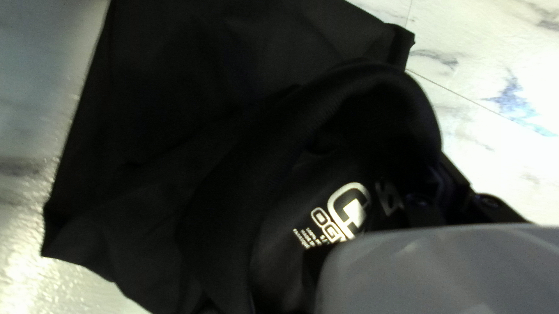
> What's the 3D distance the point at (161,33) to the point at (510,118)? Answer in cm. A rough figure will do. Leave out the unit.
37
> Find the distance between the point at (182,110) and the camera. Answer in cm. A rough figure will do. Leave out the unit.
23
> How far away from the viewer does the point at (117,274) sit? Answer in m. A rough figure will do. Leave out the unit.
0.20
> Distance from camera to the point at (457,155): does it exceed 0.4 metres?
no
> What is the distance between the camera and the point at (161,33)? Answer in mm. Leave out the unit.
225
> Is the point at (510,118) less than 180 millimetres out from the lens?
no
